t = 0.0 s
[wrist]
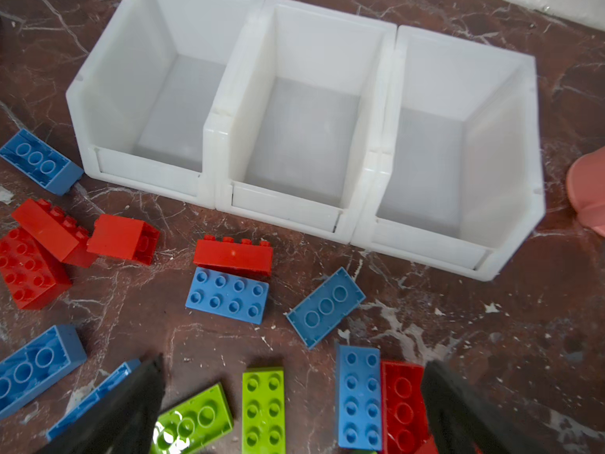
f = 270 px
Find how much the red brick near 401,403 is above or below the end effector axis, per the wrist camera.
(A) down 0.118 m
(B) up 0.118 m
(A)
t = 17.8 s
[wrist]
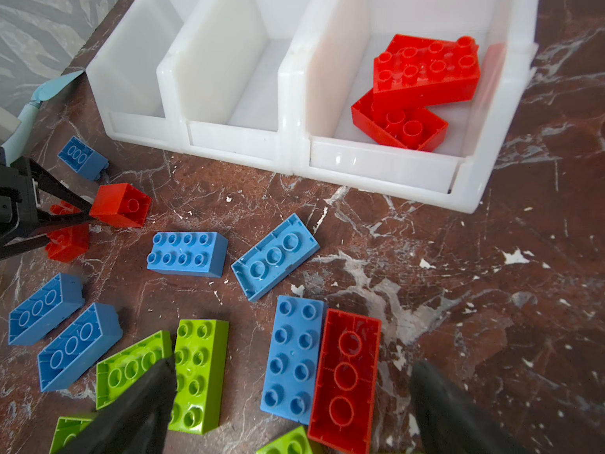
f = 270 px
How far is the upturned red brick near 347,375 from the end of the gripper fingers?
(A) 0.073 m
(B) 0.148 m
(A)
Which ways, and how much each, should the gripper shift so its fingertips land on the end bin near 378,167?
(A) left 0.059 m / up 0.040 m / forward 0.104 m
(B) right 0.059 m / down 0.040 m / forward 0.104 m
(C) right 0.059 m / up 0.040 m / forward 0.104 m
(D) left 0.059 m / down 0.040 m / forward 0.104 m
(C)
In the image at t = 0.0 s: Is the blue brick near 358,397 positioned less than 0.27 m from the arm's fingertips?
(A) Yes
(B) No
(A)
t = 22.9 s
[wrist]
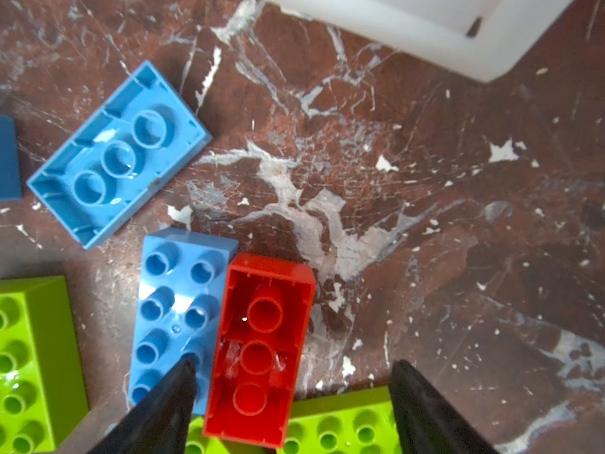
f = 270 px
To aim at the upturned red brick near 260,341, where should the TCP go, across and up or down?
Left 0.009 m / up 0.007 m.
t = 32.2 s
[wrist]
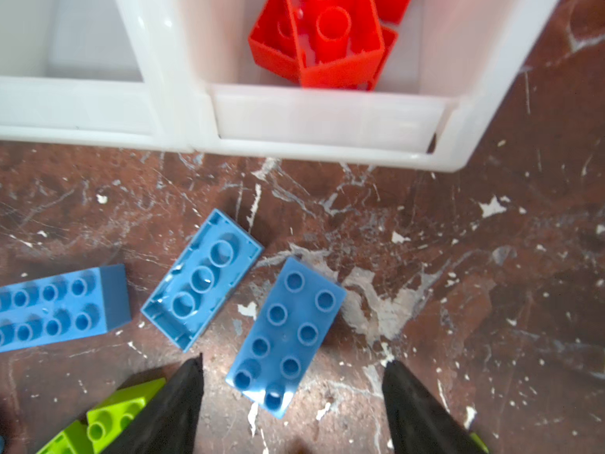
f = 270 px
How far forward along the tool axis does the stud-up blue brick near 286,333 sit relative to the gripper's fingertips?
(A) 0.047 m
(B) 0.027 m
(B)
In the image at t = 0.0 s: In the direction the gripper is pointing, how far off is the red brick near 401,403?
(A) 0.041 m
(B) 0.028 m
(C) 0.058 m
(C)
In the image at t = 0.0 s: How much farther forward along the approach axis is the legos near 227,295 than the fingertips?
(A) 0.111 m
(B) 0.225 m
(A)
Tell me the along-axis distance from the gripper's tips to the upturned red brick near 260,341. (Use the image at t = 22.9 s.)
0.007 m.
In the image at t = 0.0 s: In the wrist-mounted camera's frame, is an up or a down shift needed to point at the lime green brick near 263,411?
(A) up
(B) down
(B)
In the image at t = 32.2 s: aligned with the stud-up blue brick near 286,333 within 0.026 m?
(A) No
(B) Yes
(B)
